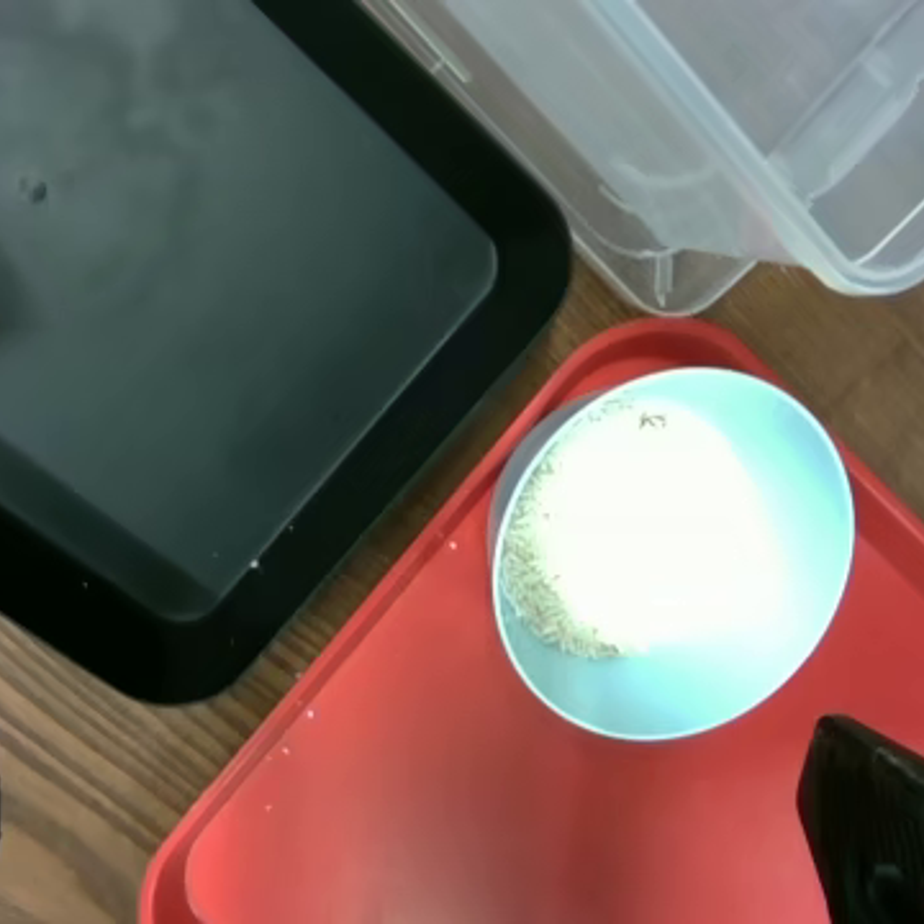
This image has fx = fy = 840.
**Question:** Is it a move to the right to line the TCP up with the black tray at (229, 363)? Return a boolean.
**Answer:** false

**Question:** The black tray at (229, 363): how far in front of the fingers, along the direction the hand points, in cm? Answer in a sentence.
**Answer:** The forward offset of the black tray at (229, 363) from the gripper's fingertips along the gripper's axis is 17.8 cm.

